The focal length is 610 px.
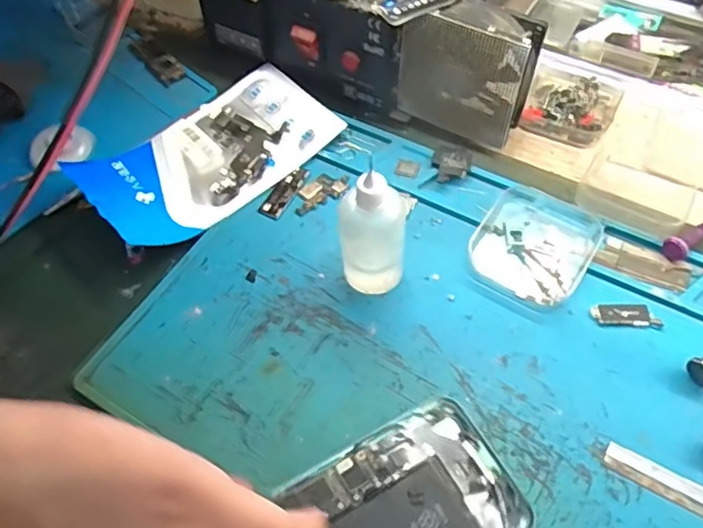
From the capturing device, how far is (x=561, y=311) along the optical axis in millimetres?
338

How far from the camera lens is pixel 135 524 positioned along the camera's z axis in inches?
7.83

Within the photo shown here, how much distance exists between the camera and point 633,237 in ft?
1.173

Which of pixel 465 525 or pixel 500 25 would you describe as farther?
pixel 500 25

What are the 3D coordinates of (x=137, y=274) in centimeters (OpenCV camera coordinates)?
(-12.9, 0.6, 36.2)

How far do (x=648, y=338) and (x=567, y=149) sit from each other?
0.473ft

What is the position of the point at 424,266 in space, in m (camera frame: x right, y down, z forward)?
(0.043, 0.001, 0.353)

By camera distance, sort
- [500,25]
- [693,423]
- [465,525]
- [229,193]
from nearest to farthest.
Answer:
1. [465,525]
2. [693,423]
3. [500,25]
4. [229,193]

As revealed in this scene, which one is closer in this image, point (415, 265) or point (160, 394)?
point (160, 394)

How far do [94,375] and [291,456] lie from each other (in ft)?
0.389

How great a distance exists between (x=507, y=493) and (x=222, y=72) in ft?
1.161

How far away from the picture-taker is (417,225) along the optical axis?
372 millimetres

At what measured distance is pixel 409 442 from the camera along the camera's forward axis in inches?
11.48

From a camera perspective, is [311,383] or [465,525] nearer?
[465,525]

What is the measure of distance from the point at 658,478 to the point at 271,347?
0.200 m

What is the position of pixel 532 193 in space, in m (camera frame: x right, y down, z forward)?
(0.111, -0.044, 0.375)

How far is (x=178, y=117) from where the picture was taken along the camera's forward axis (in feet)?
1.398

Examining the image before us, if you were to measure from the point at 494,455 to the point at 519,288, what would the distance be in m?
0.097

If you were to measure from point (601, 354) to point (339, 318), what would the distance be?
141mm

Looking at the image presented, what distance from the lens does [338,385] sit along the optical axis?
1.041 ft

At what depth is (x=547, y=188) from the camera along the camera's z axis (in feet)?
1.247

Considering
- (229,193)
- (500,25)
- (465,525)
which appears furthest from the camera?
(229,193)

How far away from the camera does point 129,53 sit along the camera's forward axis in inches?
17.85
